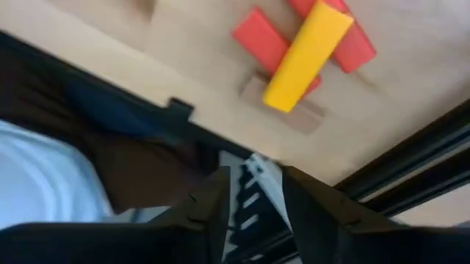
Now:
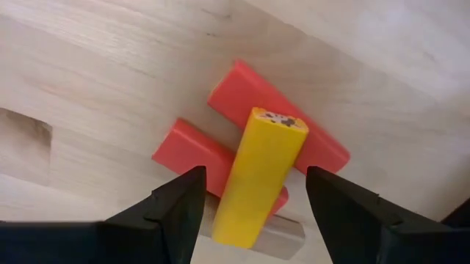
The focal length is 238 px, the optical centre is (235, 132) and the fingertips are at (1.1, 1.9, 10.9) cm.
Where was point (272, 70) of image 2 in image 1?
out of view
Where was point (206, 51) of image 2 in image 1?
out of view
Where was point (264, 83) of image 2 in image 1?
out of view
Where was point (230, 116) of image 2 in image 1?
[297, 4]
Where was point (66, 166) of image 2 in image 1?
[160, 36]
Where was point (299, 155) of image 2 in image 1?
[338, 45]
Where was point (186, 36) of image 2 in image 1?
out of view
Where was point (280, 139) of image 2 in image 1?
[331, 26]
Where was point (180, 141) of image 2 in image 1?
[256, 21]
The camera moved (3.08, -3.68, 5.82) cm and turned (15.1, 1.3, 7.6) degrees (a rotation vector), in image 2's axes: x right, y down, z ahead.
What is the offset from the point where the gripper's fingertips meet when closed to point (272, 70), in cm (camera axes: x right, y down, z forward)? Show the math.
Match in image 1: out of view, so can't triangulate
Estimated depth ≈ 11.4 cm
Right of the camera = (x − centre x) × depth ÷ focal length = (272 − 235) × 11.4 ÷ 238 = 1.8 cm
Down from the camera = (y − centre y) × depth ÷ focal length = (70 − 132) × 11.4 ÷ 238 = -3.0 cm
From the fingertips = (right, down, depth) − fingertips = (1.8, -3.0, 11.4) − (1.1, 1.9, 10.9) = (0.7, -4.9, 0.5) cm
Between the fingers? no
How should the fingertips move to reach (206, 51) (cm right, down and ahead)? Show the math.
Match in image 1: out of view, so can't triangulate
Estimated depth ≈ 11.1 cm
Right of the camera = (x − centre x) × depth ÷ focal length = (206 − 235) × 11.1 ÷ 238 = -1.4 cm
Down from the camera = (y − centre y) × depth ÷ focal length = (51 − 132) × 11.1 ÷ 238 = -3.8 cm
From the fingertips = (right, down, depth) − fingertips = (-1.4, -3.8, 11.1) − (1.1, 1.9, 10.9) = (-2.5, -5.7, 0.2) cm
Between the fingers? no
